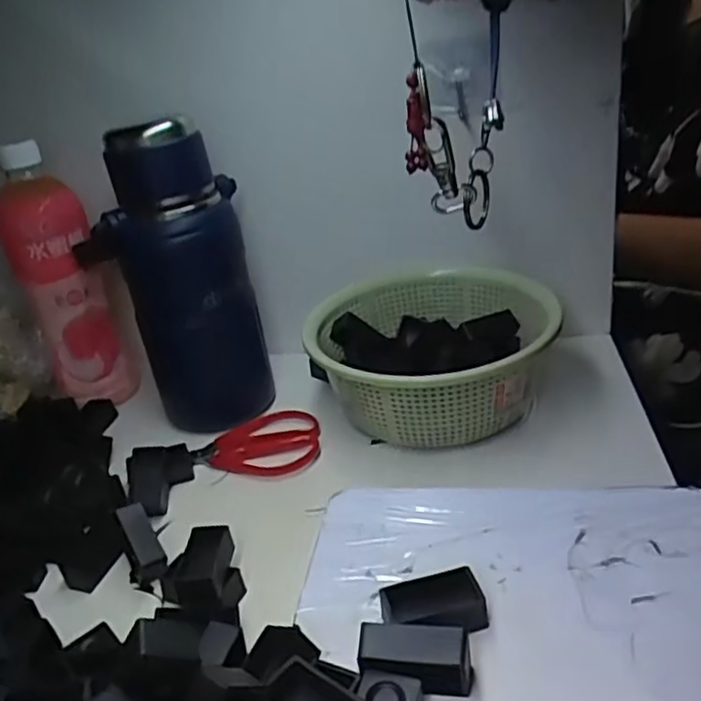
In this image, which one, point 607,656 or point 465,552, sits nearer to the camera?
point 607,656

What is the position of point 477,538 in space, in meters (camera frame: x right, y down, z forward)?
(0.063, 0.093, 0.337)

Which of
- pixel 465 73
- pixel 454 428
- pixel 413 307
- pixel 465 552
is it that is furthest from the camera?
pixel 413 307

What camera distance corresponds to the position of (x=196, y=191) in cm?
47.1

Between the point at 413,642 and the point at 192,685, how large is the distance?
3.33 inches

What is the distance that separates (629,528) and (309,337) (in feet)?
0.777

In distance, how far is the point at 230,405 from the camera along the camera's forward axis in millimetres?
521

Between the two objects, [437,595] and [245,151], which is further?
[245,151]

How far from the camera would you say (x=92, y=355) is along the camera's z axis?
21.80 inches

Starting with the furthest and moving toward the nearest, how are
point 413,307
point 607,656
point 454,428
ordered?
point 413,307, point 454,428, point 607,656

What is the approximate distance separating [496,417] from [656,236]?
39.9cm

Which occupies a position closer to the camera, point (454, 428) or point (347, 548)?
point (347, 548)

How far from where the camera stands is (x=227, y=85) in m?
0.489

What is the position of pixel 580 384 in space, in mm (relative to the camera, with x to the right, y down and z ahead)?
(173, 26, 513)

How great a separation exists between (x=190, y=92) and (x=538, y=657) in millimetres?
459

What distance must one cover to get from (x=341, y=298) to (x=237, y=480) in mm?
166

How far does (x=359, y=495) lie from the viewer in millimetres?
378

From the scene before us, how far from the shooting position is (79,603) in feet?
1.268

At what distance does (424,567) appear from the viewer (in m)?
0.328

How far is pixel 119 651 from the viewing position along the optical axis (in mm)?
330

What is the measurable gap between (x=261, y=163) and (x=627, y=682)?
46.1 cm

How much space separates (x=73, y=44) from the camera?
55.0cm

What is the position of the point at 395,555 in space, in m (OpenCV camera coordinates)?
(0.022, 0.101, 0.336)
